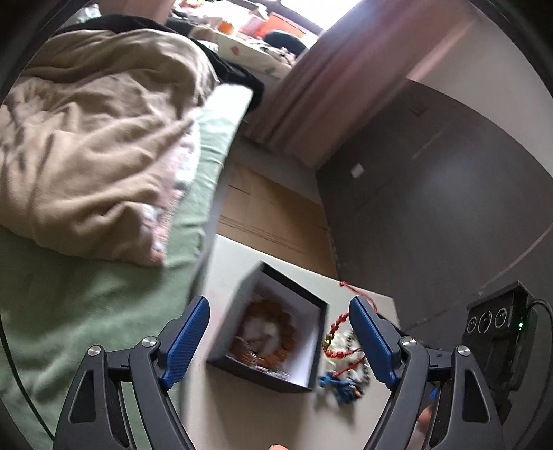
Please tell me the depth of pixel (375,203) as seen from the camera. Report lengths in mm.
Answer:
Measured from the camera, pixel (375,203) is 1052 millimetres away.
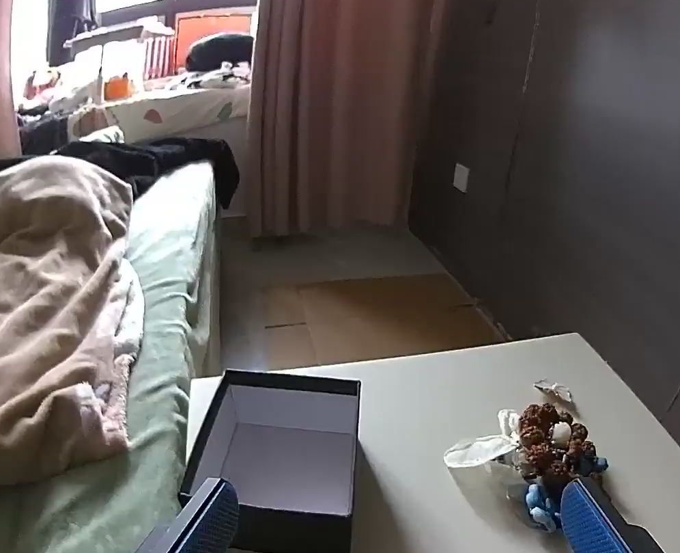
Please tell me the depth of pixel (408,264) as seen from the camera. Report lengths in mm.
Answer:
Measured from the camera, pixel (408,264) is 1559 millimetres away.
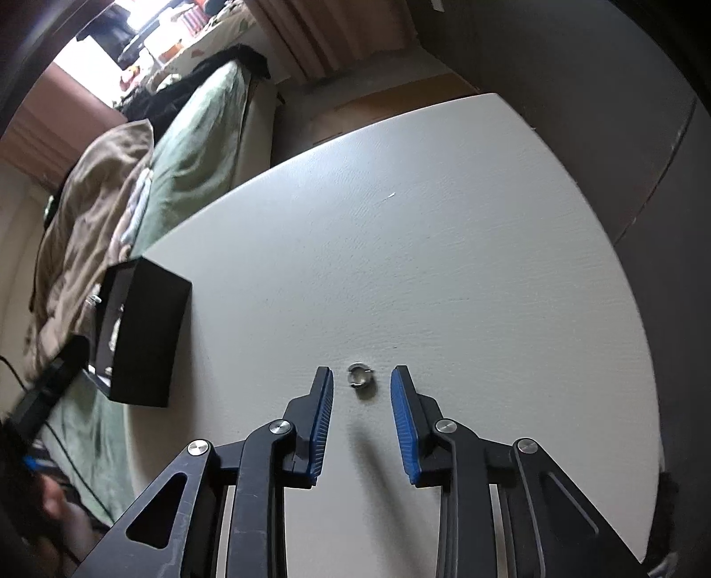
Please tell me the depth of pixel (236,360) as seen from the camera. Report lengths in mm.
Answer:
Measured from the camera, pixel (236,360) is 163 millimetres away.
